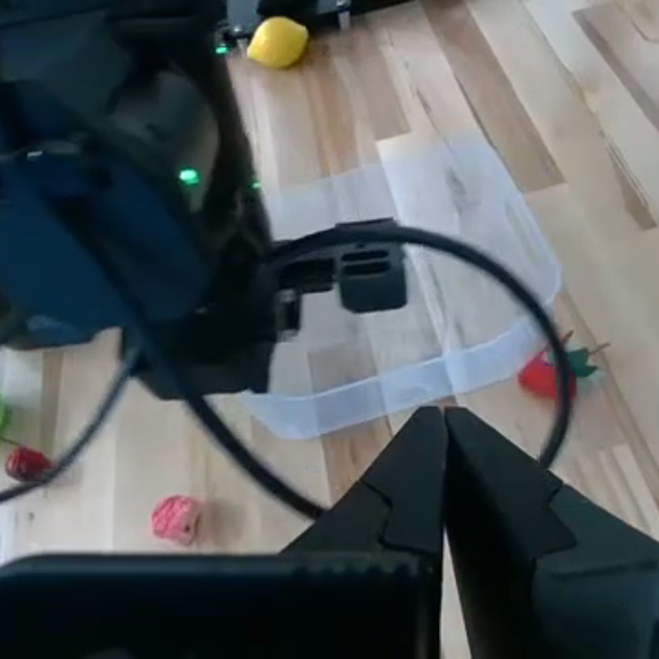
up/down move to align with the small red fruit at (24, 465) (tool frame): down: 14 cm
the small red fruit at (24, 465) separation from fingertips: 35 cm
